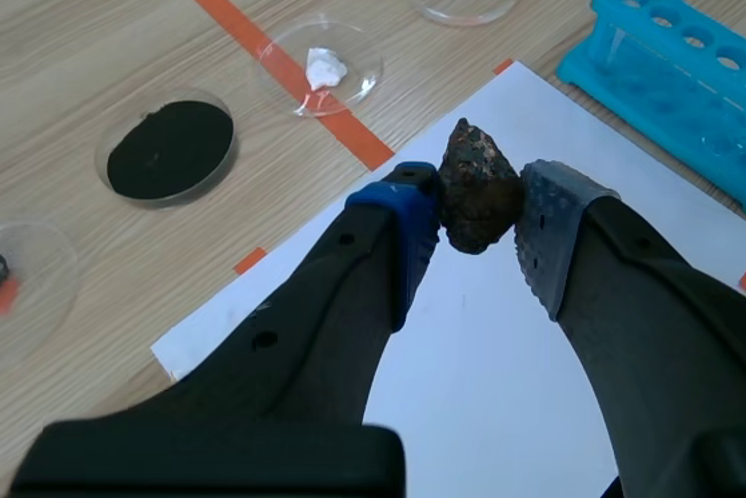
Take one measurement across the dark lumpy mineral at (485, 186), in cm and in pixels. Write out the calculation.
Actual size: about 2.1 cm
Edges: (442, 186), (522, 186)
Size in pixels = 522 - 442 = 80 px
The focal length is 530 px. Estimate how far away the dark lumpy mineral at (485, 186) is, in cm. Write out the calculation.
Distance = focal length * actual size / size in pixels = 530 * 2.1 / 80 = 13.9 cm
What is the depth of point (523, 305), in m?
0.29
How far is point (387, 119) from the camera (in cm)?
35.6
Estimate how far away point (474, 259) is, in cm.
30.4
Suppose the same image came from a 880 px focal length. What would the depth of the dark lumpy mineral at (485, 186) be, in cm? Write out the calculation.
Distance = focal length * actual size / size in pixels = 880 * 2.1 / 80 = 23.1 cm
